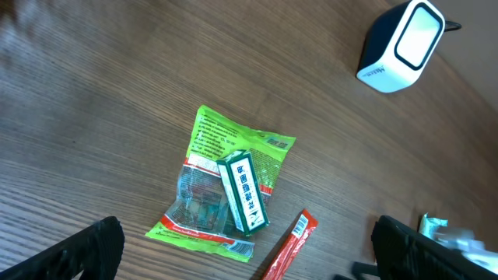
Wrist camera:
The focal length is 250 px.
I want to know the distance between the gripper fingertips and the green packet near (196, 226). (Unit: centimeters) 21 cm
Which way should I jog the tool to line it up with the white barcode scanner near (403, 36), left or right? right
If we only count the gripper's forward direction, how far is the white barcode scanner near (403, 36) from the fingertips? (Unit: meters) 0.33 m
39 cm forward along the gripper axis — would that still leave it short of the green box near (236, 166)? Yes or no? no
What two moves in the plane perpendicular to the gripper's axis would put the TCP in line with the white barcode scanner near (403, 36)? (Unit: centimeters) 23 cm right, 5 cm up
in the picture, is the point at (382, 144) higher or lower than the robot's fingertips higher
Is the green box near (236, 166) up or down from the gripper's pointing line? down
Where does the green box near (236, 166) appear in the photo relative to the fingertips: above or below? above
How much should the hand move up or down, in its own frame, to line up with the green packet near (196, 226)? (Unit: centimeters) 14 cm down
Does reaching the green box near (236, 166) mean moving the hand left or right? left
